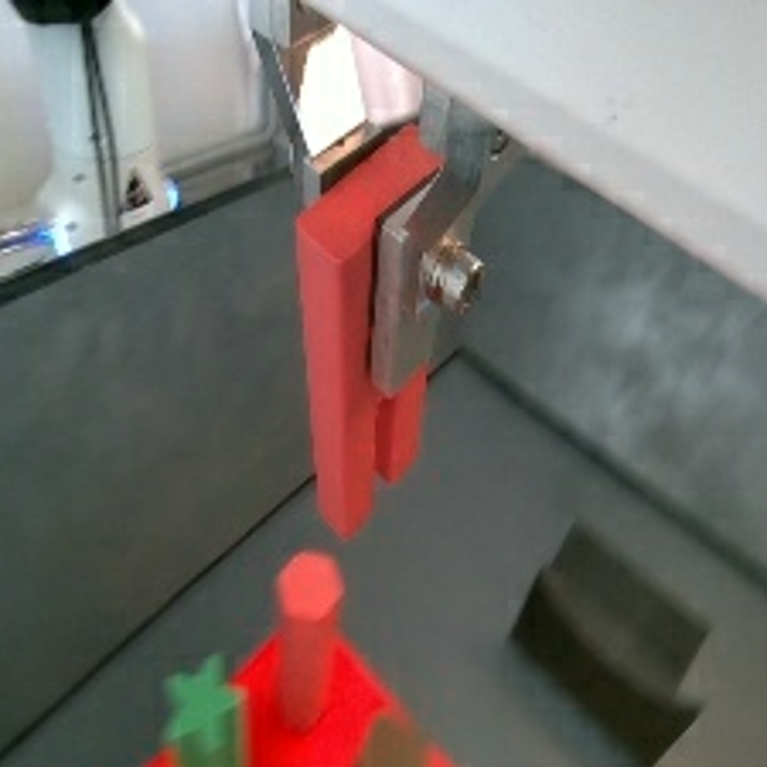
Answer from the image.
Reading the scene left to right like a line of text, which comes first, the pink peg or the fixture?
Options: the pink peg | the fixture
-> the pink peg
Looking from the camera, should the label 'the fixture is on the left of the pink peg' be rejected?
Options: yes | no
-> yes
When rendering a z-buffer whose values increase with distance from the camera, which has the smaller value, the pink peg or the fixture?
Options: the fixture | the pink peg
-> the pink peg
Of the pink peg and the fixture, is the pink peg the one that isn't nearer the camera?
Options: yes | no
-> no
